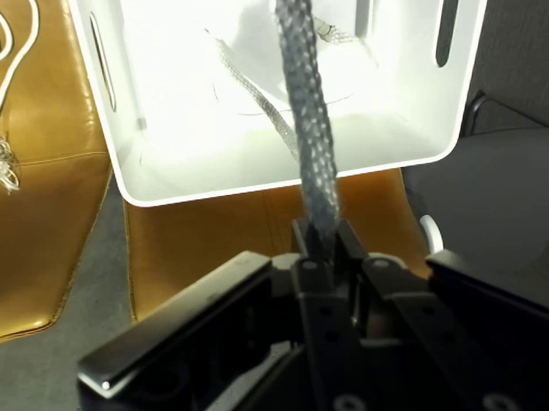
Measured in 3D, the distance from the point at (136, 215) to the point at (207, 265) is 12 cm.
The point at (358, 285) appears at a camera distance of 13 cm.
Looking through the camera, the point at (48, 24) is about 49 cm away.
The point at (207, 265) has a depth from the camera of 47 cm.
